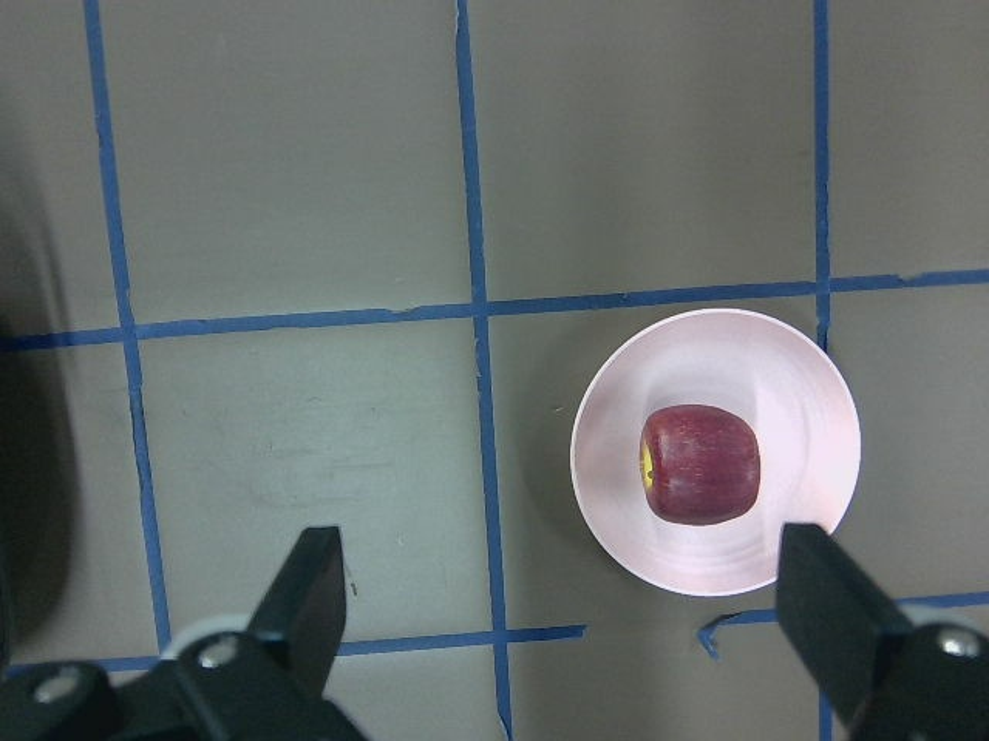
Operator: Would the gripper have to move left or right to meet the bowl @ 739,362?
Robot: right
Operator: Along the gripper's pointing direction, how far is the fingertip plane from the bowl @ 739,362? [centimeters] A rough figure will do.
Robot: roughly 34 cm
Operator: Left or right of the claw is the dark red apple @ 699,454?
Robot: right
Operator: How far forward until the jaws are level with the dark red apple @ 699,454? [centimeters] A rough figure will do.
Robot: roughly 27 cm
